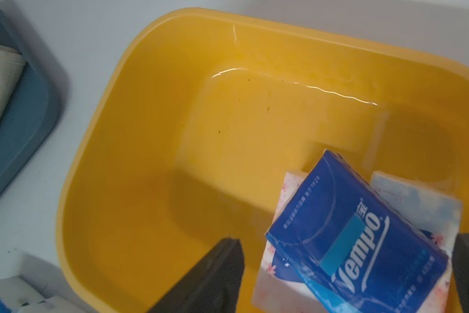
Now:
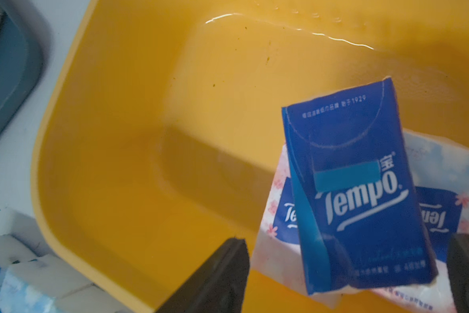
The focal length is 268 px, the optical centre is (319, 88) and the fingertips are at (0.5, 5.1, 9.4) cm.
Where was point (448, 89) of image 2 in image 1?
[425, 136]
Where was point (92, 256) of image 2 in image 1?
[107, 294]
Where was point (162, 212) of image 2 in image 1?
[168, 251]
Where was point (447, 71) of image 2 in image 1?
[423, 120]
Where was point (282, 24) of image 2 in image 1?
[281, 78]
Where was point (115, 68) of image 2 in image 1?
[133, 121]
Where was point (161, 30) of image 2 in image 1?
[174, 85]
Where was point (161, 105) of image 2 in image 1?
[171, 150]
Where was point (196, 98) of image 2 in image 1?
[202, 143]
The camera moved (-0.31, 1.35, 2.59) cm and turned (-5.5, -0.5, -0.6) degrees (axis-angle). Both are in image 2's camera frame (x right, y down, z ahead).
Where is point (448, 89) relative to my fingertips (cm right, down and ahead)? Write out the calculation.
Match in image 1: (425, 136)
Lens distortion: small
Without the rotation = (425, 136) rotated by (5.5, 0.5, 0.6) degrees = (426, 111)
Disparity in x = 426 − 448 = -22 px
Pixels from centre = 426 − 319 = 107 px
Depth = (focal length × move right − pixels from centre × move ahead) ÷ disparity = (268 × (-0.31) − 107 × 2.59) ÷ (-22) = (-83.08 − 277.13) ÷ (-22) = -360.21 ÷ (-22) = 16.4 cm
Right of the camera = (x − centre x) × depth ÷ focal length = (448 − 319) × 16.4 ÷ 268 = 7.9 cm
Down from the camera = (y − centre y) × depth ÷ focal length = (89 − 88) × 16.4 ÷ 268 = 0.1 cm
Offset = (right, down, depth) − fingertips = (7.9, 0.1, 16.4) − (0.5, 5.1, 9.4) = (7.4, -5.0, 7.0) cm
Between the fingers? no
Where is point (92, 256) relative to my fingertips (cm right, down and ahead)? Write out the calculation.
Match in image 1: (107, 294)
Lens distortion: small
Without the rotation = (107, 294) rotated by (5.5, 0.5, 0.6) degrees = (122, 253)
Disparity in x = 122 − 92 = 30 px
Pixels from centre = 122 − 319 = -197 px
Depth = (focal length × move right − pixels from centre × move ahead) ÷ disparity = (268 × (-0.31) − (-197) × 2.59) ÷ 30 = (-83.08 − (-510.23)) ÷ 30 = 427.15 ÷ 30 = 14.2 cm
Right of the camera ≈ -12.1 cm
Down from the camera ≈ 8.3 cm
Offset = (right, down, depth) − fingertips = (-12.1, 8.3, 14.2) − (0.5, 5.1, 9.4) = (-12.6, 3.2, 4.8) cm
Between the fingers? no
